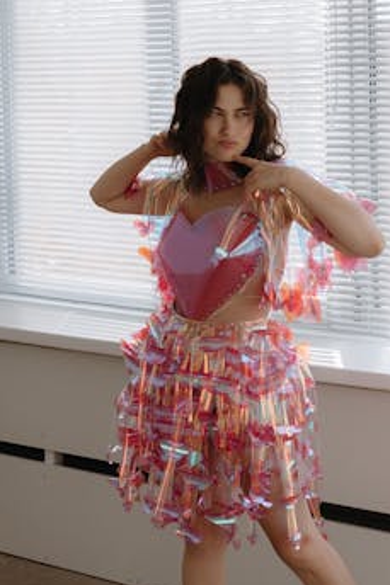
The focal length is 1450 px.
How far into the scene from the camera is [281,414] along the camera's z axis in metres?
2.94

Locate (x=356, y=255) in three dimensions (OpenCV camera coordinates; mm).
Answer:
(318, -72, 2873)

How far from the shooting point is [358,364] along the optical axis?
3.40 metres

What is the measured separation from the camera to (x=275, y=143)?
2990mm

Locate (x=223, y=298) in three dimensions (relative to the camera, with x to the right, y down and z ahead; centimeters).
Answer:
(6, 1, 293)

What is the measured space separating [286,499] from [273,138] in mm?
729

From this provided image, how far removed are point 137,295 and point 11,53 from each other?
87 cm

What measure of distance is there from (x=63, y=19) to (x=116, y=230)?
0.66 meters

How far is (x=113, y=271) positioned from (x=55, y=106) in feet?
1.76

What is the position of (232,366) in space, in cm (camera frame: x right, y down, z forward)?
(7, 15, 292)

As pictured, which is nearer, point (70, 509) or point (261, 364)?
point (261, 364)

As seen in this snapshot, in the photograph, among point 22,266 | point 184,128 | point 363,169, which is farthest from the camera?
point 22,266

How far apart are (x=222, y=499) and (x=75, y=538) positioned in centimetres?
112

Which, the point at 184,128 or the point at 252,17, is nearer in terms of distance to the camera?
the point at 184,128

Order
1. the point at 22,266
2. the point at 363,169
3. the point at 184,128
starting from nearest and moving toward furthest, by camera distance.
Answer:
1. the point at 184,128
2. the point at 363,169
3. the point at 22,266

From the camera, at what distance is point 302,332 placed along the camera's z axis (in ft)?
12.5

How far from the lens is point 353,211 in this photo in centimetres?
282

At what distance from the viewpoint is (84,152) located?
4.30 metres

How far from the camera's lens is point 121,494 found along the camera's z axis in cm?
305

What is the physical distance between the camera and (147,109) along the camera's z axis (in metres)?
4.14

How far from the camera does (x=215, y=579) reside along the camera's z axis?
3052 millimetres

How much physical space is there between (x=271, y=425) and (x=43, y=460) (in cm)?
136

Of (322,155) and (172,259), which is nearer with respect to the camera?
(172,259)
